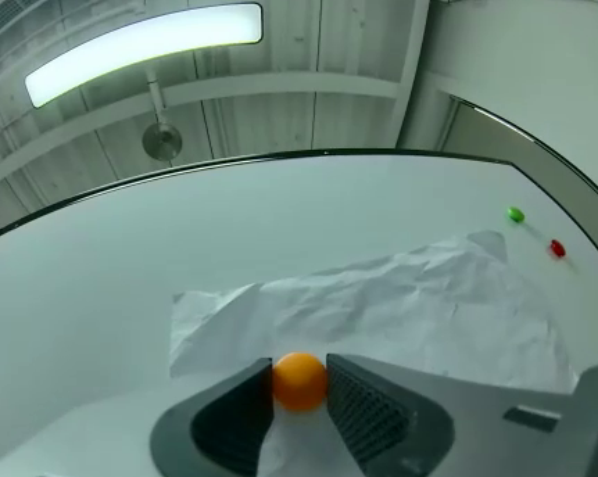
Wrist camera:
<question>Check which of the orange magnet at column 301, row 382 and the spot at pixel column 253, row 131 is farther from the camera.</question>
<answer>the spot at pixel column 253, row 131</answer>
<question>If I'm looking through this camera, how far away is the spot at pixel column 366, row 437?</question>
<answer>about 6 centimeters</answer>
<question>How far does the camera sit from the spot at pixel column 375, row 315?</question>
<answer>about 13 centimeters</answer>
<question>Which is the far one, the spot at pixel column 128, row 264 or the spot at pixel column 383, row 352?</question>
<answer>the spot at pixel column 128, row 264</answer>
